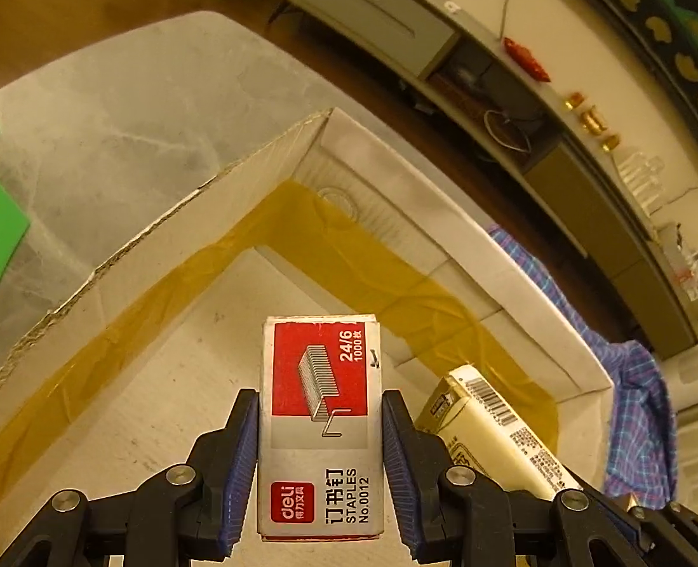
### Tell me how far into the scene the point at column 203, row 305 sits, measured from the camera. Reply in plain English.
Maybe 22.0cm.

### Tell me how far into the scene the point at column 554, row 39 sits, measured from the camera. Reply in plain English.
Maybe 117.6cm.

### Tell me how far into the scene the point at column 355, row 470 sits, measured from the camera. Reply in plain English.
Maybe 10.4cm.

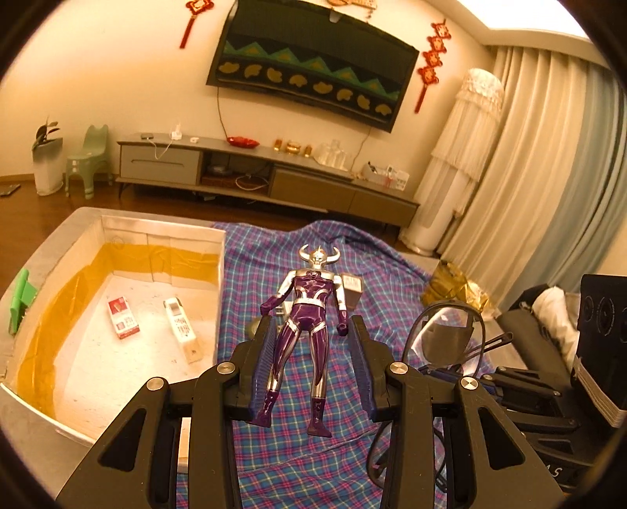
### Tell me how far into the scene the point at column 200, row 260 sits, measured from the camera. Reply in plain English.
Maybe 35.9cm.

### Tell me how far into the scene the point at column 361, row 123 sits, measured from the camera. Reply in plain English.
Maybe 168.2cm.

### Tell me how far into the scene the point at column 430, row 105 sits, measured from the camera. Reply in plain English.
Maybe 163.1cm.

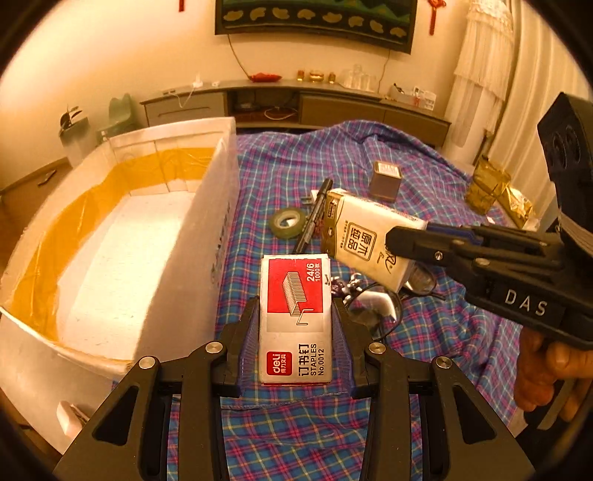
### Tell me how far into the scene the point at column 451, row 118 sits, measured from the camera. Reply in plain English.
Maybe 130.3cm.

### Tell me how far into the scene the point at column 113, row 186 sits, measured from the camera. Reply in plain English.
Maybe 28.6cm.

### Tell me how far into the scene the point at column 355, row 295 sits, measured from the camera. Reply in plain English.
Maybe 23.1cm.

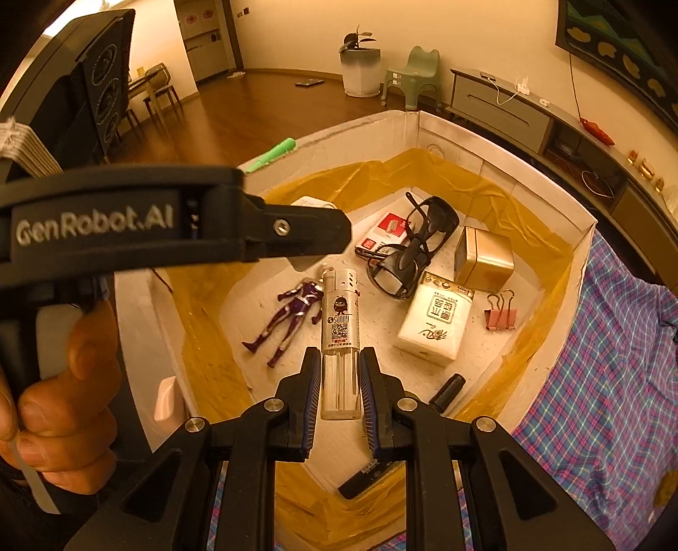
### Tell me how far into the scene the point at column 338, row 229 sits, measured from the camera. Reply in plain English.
Maybe 10.4cm.

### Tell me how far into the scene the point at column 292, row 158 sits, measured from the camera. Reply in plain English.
Maybe 19.3cm.

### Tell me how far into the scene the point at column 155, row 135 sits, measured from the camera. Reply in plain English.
Maybe 202.2cm.

